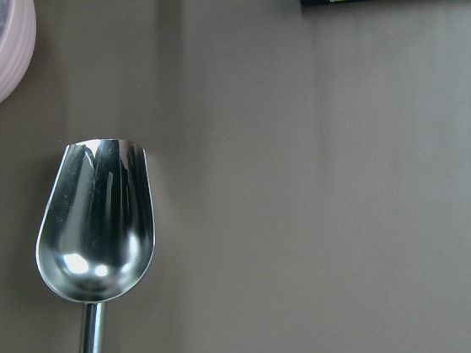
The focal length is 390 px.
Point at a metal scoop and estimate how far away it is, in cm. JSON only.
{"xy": [94, 246], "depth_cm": 34.2}
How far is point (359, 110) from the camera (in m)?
0.39
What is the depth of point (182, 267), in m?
0.37
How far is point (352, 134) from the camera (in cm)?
38.5
